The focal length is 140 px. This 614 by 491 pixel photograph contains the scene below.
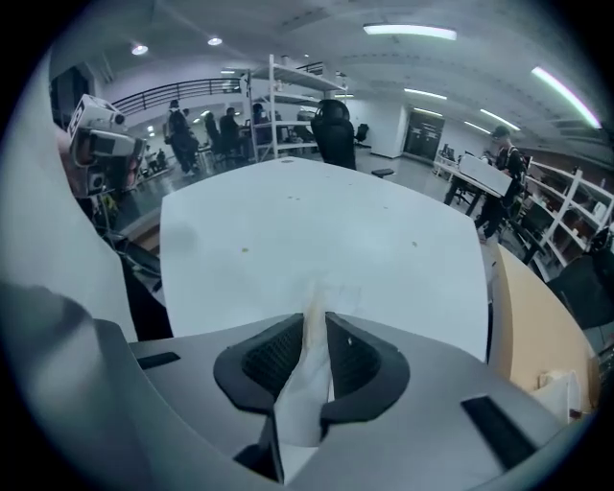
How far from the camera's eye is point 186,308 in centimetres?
11.9

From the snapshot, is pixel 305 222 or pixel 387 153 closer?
pixel 305 222

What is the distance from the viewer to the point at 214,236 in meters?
0.208

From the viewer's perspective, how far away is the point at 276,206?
0.277m

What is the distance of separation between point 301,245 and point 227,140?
145.48 inches

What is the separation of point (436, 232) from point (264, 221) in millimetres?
321

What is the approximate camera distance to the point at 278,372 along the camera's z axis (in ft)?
0.249

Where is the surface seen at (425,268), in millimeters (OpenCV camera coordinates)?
(151, 32, 167)

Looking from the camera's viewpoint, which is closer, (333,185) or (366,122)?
(333,185)

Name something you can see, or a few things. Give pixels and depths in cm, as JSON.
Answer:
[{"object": "tissue", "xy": [305, 375], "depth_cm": 10.0}, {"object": "table", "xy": [336, 240], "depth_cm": 20.5}]

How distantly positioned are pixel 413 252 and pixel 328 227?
135 mm

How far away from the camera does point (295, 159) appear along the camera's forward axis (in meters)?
0.613

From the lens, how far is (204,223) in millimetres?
235

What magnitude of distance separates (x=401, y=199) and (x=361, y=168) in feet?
12.879

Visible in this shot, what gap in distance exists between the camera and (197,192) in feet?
1.180

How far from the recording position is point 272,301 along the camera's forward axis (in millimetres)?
135

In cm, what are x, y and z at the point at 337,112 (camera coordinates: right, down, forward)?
(15.3, -86.7, 75.1)

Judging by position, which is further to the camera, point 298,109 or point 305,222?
point 298,109
